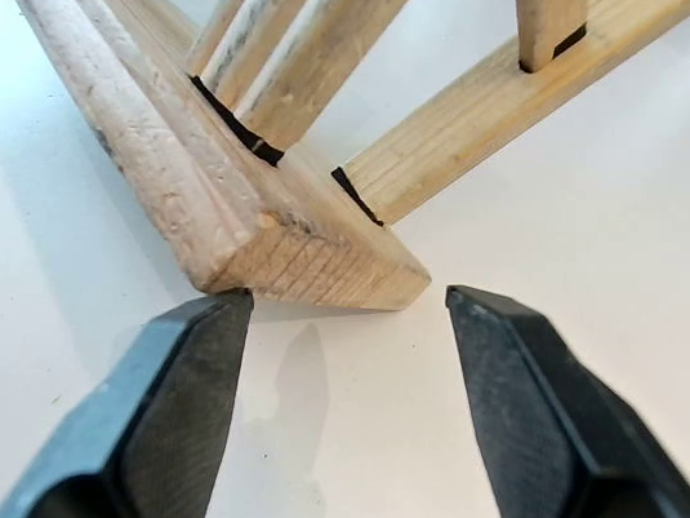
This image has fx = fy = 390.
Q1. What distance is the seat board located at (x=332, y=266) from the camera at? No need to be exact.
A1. Approximately 11 cm.

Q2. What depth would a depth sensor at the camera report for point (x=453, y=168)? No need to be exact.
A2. 17 cm from the camera.

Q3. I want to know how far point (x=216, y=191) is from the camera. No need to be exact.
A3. That's 9 cm.

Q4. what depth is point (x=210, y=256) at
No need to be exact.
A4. The camera is 9 cm from point (x=210, y=256).

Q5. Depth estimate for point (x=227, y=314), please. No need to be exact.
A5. 8 cm or so.

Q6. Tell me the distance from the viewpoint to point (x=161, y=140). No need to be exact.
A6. 9 cm or so.

